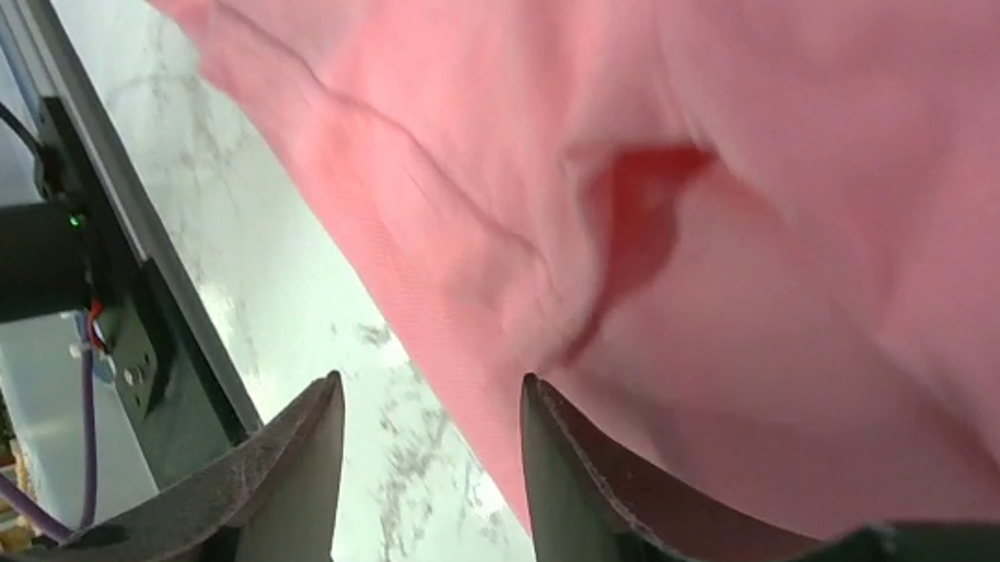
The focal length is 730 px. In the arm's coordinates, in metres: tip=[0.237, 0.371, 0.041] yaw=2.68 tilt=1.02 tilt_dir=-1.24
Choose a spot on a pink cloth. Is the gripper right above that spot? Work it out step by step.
Pink cloth: pixel (659, 130)
Where the gripper would land: (523, 367)
Gap right in the picture ~ 0.042 m
Gap up in the picture ~ 0.052 m
Picture right, in the arm's axes = (cos(yaw), sin(yaw)) = (cos(2.68), sin(2.68)) = (-0.895, 0.445)
Picture up, in the arm's axes = (-sin(yaw), cos(yaw)) = (-0.445, -0.895)
Move = gap right * picture right + gap up * picture up = 0.042 * (-0.895, 0.445) + 0.052 * (-0.445, -0.895) = (-0.061, -0.028) m
Target = tip + move = (0.237, 0.371) + (-0.061, -0.028) = (0.176, 0.343) m
Length of the move = sqrt((-0.061)**2 + (-0.028)**2) = 0.067 m
Lined up (within 0.02 m)? 0.067 >= 0.02, so no
